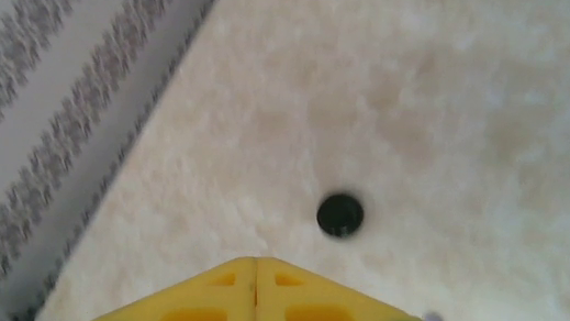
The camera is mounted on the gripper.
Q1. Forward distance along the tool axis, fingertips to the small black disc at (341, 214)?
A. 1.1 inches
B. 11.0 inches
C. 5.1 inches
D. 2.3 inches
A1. B

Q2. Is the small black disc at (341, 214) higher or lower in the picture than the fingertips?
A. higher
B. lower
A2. A

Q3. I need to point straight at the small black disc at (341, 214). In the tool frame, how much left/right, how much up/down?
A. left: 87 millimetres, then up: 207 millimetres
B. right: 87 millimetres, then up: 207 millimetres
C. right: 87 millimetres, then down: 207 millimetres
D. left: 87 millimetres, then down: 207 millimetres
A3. C

